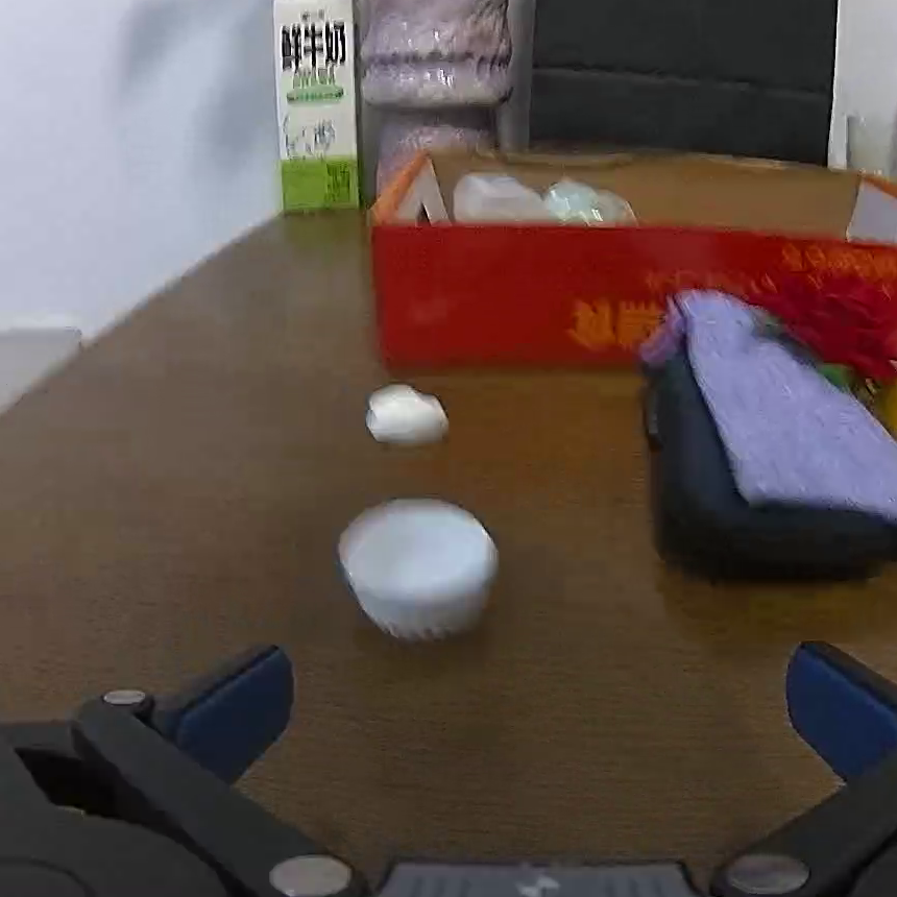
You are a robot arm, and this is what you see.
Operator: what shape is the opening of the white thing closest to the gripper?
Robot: it's round.
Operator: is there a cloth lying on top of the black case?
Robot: yes, there is
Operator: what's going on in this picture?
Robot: a gripper is open over a brown table with a small white cup-like container, a crumpled white lump, a red box, a dark case with a purple cloth on it, and a milk carton at the back.
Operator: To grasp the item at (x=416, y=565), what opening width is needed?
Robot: ~0.042 meters
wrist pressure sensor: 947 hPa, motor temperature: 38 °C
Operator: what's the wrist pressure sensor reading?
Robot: 947 hPa
